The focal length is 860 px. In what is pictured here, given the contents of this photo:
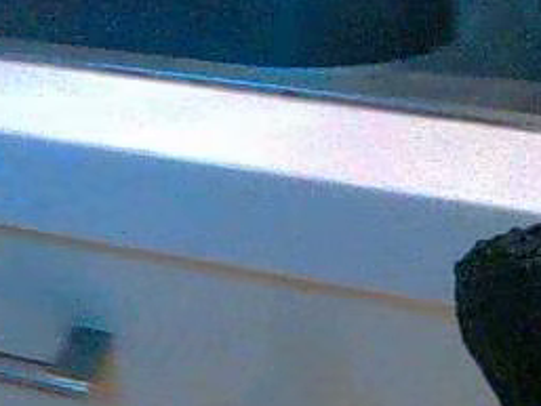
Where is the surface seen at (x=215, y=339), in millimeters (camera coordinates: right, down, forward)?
(-19, 46, 283)

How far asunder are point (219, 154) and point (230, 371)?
8.0 centimetres

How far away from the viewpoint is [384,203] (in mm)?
246

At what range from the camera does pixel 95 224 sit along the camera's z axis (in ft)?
0.866

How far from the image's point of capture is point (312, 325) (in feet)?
0.894

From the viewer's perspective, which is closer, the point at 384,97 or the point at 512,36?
the point at 384,97

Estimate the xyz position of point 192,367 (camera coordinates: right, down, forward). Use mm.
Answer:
(-27, 56, 290)

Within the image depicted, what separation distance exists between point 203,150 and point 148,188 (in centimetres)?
2.0

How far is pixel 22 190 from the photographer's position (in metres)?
0.262

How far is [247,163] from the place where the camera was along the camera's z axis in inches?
9.80

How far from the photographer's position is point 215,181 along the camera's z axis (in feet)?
0.822

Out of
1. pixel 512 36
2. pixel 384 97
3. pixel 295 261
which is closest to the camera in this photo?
pixel 295 261

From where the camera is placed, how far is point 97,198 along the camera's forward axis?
26.0 centimetres

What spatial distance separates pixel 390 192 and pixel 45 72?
13.6 cm

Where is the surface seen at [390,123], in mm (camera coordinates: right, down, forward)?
(38, -26, 285)

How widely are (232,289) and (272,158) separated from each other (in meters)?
0.046

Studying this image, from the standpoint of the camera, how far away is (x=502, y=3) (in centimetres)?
47.0

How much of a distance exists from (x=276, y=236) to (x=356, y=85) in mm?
85

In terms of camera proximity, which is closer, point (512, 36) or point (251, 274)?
point (251, 274)

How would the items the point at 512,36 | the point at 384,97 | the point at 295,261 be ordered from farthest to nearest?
the point at 512,36 → the point at 384,97 → the point at 295,261

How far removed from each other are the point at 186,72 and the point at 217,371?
0.109m

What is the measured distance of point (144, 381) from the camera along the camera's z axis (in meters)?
0.297

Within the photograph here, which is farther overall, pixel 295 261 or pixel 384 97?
pixel 384 97
